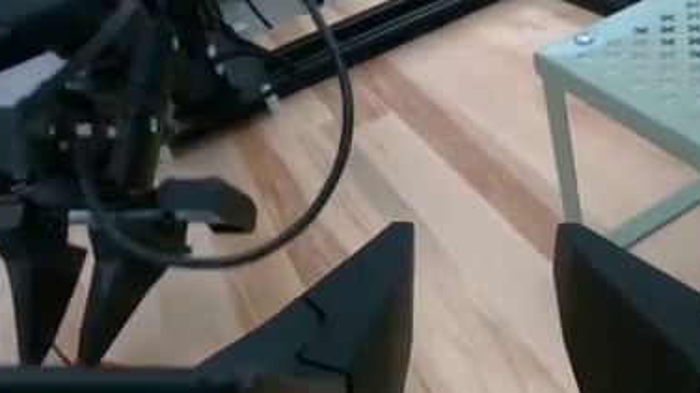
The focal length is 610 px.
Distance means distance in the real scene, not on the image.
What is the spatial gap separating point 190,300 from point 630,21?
316mm

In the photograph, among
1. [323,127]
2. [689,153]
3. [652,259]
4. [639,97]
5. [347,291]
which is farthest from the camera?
[323,127]

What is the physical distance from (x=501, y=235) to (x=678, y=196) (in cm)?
11.1

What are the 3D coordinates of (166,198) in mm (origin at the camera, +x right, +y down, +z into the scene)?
(-94, 0, 331)

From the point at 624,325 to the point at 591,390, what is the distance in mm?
17

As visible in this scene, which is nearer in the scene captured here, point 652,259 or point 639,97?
point 639,97

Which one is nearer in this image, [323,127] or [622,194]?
[622,194]

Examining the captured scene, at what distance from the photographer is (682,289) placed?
75 millimetres

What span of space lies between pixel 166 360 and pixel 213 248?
0.089 meters

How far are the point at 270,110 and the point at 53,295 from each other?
0.268m

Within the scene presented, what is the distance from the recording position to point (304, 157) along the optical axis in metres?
0.509

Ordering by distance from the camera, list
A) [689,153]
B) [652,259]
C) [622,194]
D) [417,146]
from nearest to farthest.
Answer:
[689,153] < [652,259] < [622,194] < [417,146]

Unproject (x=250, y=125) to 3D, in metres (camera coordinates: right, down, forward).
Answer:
(-0.090, -0.066, 0.576)

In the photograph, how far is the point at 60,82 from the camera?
32.4 centimetres

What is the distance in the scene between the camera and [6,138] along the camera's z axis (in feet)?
1.076

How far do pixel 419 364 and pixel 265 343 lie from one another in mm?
273

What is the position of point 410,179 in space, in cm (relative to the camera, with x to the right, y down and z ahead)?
(4.5, -1.3, 44.5)

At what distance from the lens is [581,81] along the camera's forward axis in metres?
0.245

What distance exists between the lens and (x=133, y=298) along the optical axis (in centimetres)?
35.3

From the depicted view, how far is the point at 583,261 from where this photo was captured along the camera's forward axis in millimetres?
86

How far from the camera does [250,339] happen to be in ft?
0.223

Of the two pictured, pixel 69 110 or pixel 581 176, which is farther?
pixel 581 176

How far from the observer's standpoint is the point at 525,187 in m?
0.400
